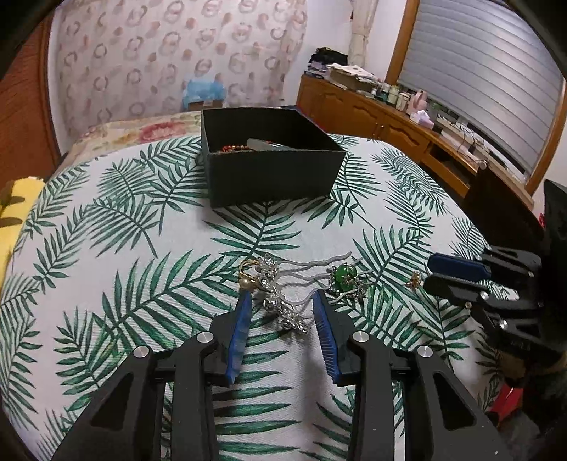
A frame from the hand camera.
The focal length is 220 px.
> For this image, determine the depth of the green-stone brooch at pixel <344, 277>. [millimeters] No need to be exact. Say it as you would aloud.
One hundred fifty-nine millimetres
> For this image, determine the depth of the silver hair comb at pixel <287, 301>. [millimeters] No need to be exact. Say it as you would aloud.
One hundred thirty-nine millimetres
> For this image, determine the depth of the leaf-print tablecloth at pixel <142, 255>. [millimeters] No need to be exact. Say it as you would aloud.
One hundred forty-five millimetres
> For this image, determine the depth of the black jewelry box at pixel <269, 161>. [millimeters] No need to be exact. Say it as you would aloud.
One hundred seventy millimetres
> For this image, determine the depth of the wooden sideboard at pixel <390, 124>. [millimeters] No need to be exact. Say it as you would aloud.
One thousand one hundred seventy-five millimetres
